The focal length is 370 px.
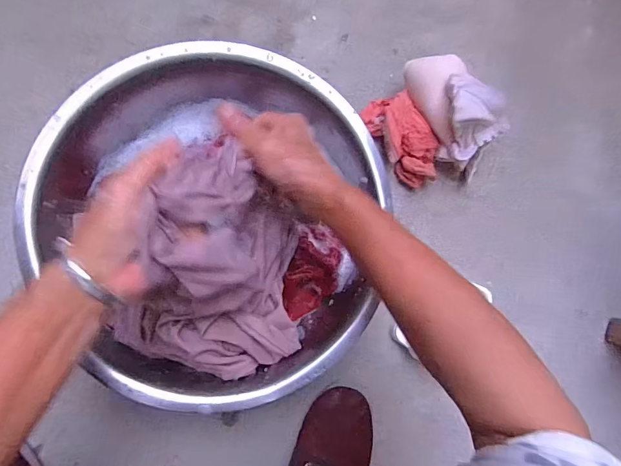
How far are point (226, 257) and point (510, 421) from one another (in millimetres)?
227

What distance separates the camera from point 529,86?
562 millimetres

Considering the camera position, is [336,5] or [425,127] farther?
[336,5]

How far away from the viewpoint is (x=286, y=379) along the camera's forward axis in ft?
1.238

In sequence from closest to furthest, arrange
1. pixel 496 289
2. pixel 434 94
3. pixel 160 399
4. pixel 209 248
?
pixel 209 248
pixel 160 399
pixel 434 94
pixel 496 289

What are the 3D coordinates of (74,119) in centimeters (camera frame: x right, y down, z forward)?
(-22.9, -11.1, 36.2)

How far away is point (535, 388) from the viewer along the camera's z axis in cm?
24.5

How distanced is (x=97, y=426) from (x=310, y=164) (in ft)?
1.374

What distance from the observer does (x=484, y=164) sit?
1.767 feet

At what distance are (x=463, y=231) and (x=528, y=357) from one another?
0.290 m

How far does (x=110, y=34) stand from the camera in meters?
0.492

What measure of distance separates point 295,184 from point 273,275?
0.147m

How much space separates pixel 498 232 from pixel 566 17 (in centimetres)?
36.0

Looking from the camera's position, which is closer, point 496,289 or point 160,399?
point 160,399

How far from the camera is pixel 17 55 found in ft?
1.559

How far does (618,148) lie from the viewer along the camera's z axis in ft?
1.746

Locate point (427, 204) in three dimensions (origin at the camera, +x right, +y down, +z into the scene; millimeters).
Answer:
(162, -40, 519)

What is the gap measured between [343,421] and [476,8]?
2.035ft

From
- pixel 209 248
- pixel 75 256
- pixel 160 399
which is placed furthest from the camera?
pixel 160 399

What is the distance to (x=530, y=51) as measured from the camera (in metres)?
0.574

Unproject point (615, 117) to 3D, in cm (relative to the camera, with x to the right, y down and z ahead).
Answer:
(44.6, -16.9, 54.4)

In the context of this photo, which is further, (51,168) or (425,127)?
(425,127)

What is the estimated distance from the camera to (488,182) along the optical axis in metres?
0.533
